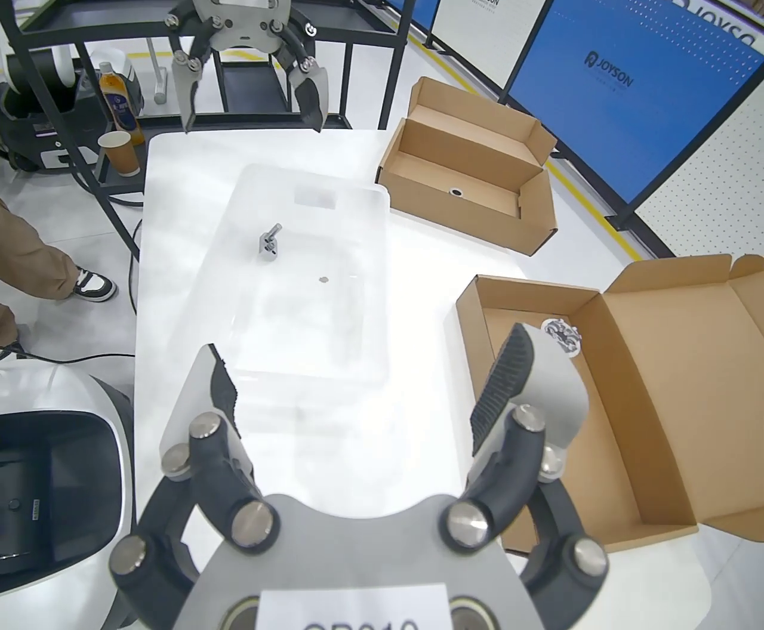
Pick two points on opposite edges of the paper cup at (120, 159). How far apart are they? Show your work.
Physical span ≈ 12.5 cm
Edge pixels: (111, 131), (126, 176)
Span in the image = √((126 - 111)² + (176 - 131)²) = 47 px
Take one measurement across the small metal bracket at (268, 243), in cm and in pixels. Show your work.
Physical span ≈ 4.9 cm
Edge pixels: (266, 260), (271, 228)
Span in the image = √((271 - 266)² + (260 - 228)²) = 32 px
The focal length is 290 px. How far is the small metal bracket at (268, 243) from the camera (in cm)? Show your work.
Depth = focal length · physical span / span in the image = 290 · 4.9 / 32 = 44.4 cm
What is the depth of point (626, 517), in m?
0.321
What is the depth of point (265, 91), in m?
1.812
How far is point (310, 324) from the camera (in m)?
0.378
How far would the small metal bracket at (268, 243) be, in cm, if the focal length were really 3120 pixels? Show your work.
Depth = focal length · physical span / span in the image = 3120 · 4.9 / 32 = 477.8 cm
